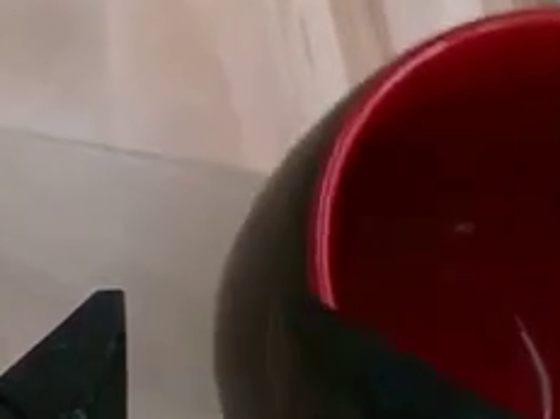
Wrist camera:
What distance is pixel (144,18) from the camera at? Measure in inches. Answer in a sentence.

Along the camera's viewing axis, pixel (144,18) is 11.8 in out.

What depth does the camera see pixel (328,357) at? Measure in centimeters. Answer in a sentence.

The z-distance from the camera to pixel (328,357) is 8.9 cm.

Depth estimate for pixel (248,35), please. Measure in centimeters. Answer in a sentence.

The range from the camera to pixel (248,35) is 30.2 cm.

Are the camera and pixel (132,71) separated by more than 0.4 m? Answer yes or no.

No

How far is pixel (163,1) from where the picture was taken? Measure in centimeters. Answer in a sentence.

The depth of pixel (163,1) is 30.3 cm.

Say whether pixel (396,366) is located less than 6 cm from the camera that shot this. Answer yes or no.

No

